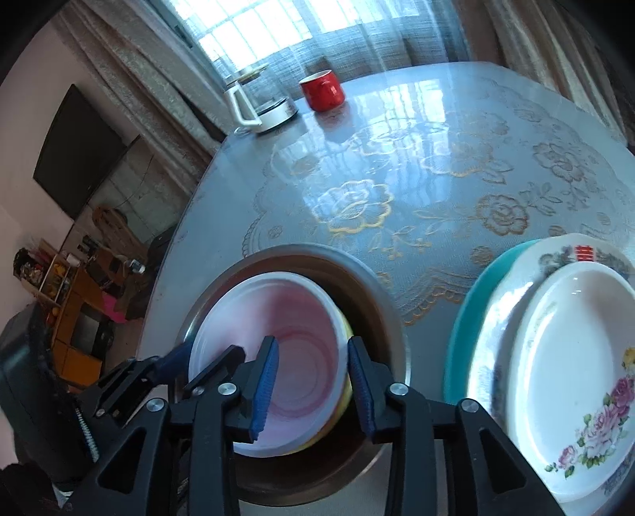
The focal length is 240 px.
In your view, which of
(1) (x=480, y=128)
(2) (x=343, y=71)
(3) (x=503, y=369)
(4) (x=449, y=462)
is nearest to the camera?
(4) (x=449, y=462)

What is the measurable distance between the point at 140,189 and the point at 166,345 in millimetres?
1387

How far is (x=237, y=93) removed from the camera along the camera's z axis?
41.0 cm

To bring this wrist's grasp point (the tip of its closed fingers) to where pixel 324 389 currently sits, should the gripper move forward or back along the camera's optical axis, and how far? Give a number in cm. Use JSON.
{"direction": "forward", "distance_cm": 2.7}

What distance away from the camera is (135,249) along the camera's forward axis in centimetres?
143.8

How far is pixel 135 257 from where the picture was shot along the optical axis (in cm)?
148.1

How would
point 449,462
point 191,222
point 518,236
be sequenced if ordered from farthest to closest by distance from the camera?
point 191,222 → point 518,236 → point 449,462

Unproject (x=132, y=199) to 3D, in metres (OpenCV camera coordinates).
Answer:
(-1.153, -0.499, 1.197)

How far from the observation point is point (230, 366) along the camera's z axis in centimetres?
14.4

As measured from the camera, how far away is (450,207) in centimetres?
19.8

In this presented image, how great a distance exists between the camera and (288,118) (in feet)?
1.620

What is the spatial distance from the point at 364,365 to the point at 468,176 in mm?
236

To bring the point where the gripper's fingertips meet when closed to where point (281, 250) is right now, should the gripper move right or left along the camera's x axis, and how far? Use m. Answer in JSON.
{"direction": "left", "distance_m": 0.023}

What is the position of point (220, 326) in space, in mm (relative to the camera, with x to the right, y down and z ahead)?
(-65, 35, 164)

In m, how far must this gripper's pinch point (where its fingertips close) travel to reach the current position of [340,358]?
0.023

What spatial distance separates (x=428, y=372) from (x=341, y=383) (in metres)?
0.074

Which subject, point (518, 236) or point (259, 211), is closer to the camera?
point (518, 236)

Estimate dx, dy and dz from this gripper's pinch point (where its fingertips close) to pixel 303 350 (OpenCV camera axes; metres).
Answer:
(-0.008, 0.018, 0.048)

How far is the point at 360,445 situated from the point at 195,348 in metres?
0.127

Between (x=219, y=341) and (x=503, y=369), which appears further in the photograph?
(x=219, y=341)

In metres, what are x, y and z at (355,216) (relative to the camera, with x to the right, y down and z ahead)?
(0.044, -0.062, 0.242)

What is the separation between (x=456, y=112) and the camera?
27.9 cm

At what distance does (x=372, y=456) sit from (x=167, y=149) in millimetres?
1272

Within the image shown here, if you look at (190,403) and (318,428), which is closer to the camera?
(190,403)

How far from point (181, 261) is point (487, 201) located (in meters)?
0.420

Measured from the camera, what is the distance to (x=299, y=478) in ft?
0.306

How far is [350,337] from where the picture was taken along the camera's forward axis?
12.1 cm
